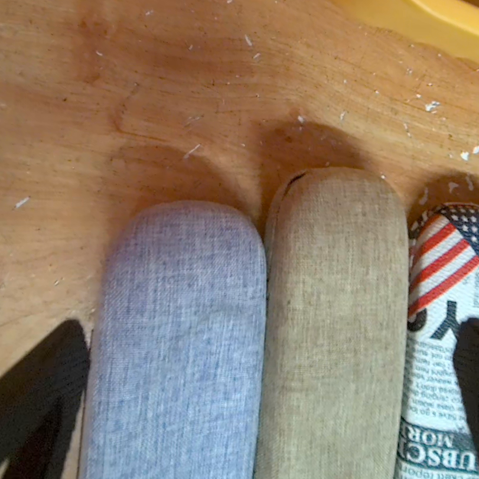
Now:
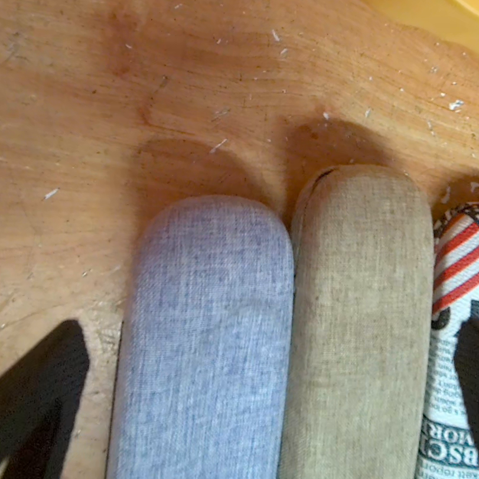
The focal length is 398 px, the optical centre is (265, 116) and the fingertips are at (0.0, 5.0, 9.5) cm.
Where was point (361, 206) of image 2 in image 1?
[332, 209]
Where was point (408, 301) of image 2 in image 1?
[382, 303]
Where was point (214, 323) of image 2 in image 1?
[183, 330]
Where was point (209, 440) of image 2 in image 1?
[181, 447]
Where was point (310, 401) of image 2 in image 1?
[283, 406]
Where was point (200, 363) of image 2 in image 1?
[170, 370]
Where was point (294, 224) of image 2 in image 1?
[267, 228]
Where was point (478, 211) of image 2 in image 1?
[454, 212]
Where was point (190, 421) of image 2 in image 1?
[161, 428]
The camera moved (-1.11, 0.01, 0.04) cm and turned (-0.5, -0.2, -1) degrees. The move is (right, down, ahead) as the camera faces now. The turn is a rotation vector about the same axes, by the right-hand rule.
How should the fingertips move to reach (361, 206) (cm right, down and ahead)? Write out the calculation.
Match in image 1: (332, 209)
Lens distortion: small
Without the rotation = (332, 209) rotated by (0.5, 0.2, 1) degrees = (332, 207)
Shift in x = 332 - 361 = -29 px
Pixels from centre = 332 - 265 = 67 px
Depth = (focal length · move right - pixels from centre · move ahead) / shift = (398 · (-1.11) - 67 · 0.04) / (-29) = (-441.78 - 2.68) / (-29) = -444.46 / (-29) = 15.3 cm
Right of the camera ≈ 3.7 cm
Down from the camera ≈ 3.2 cm
From the fingertips = (right, down, depth) - fingertips = (3.7, 3.2, 15.3) - (0.0, 5.0, 9.5) = (3.7, -1.8, 5.8) cm
Would closing now pinch that exact spot? no
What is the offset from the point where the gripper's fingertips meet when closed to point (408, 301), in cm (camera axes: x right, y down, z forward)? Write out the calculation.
Match in image 1: (382, 303)
Lens distortion: small
Without the rotation = (382, 303) rotated by (0.5, 0.2, 1) degrees = (380, 301)
Shift in x = 380 - 408 = -28 px
Pixels from centre = 380 - 265 = 115 px
Depth = (focal length · move right - pixels from centre · move ahead) / shift = (398 · (-1.11) - 115 · 0.04) / (-28) = (-441.78 - 4.6) / (-28) = -446.38 / (-28) = 15.9 cm
Right of the camera ≈ 5.8 cm
Down from the camera ≈ 7.0 cm
From the fingertips = (right, down, depth) - fingertips = (5.8, 7.0, 15.9) - (0.0, 5.0, 9.5) = (5.8, 2.0, 6.4) cm
Would closing now pinch that exact spot? no
